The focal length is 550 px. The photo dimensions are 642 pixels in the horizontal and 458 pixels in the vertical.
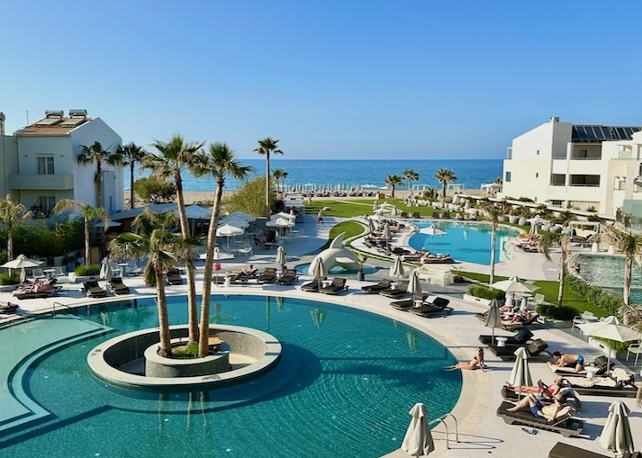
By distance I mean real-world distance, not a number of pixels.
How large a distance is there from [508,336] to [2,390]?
51.5ft

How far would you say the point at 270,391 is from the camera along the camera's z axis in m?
15.0

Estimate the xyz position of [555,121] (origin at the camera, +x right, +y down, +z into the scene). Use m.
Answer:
(25.43, -11.80, 62.12)

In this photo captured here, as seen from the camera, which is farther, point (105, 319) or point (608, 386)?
point (105, 319)

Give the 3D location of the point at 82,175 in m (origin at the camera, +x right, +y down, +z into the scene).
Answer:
(-17.72, -4.01, 40.04)

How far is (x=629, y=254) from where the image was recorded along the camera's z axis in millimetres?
19533

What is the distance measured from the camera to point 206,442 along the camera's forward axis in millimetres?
12276

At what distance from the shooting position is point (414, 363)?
17277 millimetres

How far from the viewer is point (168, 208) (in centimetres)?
4336

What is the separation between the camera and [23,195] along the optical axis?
38.0 m

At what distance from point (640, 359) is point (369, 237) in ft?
79.3

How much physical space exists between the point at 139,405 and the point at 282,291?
12227 mm

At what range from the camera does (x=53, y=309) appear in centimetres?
2194

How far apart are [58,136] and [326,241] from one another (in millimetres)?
20530

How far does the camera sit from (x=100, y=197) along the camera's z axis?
41.4 metres

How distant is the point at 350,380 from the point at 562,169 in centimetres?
5114

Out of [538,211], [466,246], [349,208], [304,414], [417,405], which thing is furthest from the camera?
[349,208]

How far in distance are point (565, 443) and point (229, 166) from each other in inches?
428

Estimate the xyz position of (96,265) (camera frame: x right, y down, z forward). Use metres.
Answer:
(-11.97, 1.97, 28.90)

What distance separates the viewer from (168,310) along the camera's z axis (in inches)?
908

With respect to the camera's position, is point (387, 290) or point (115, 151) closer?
point (387, 290)

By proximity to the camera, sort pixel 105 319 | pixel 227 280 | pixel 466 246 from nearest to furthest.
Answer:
pixel 105 319 < pixel 227 280 < pixel 466 246

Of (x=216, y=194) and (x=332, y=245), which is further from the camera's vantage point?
(x=332, y=245)
